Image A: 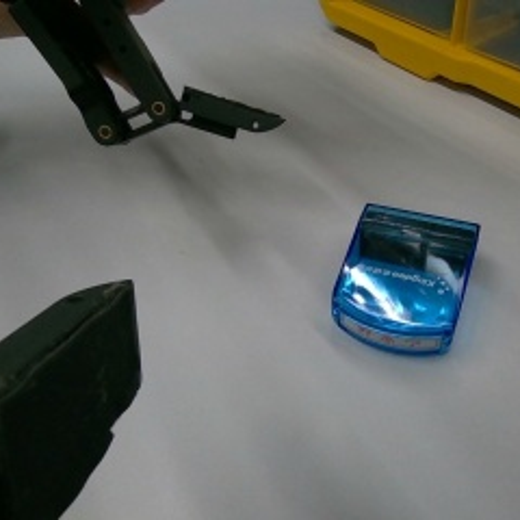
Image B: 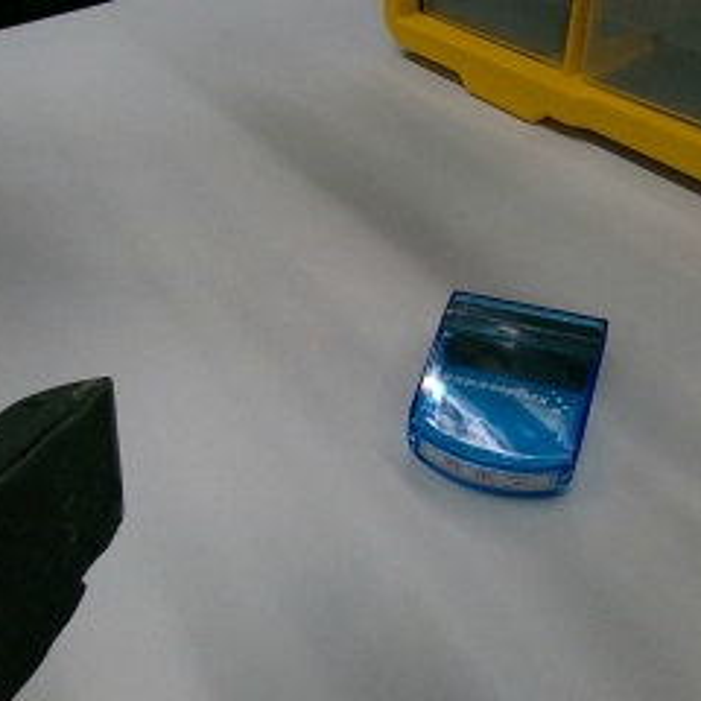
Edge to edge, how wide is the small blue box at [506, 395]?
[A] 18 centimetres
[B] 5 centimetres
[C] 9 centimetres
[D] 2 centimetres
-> [B]
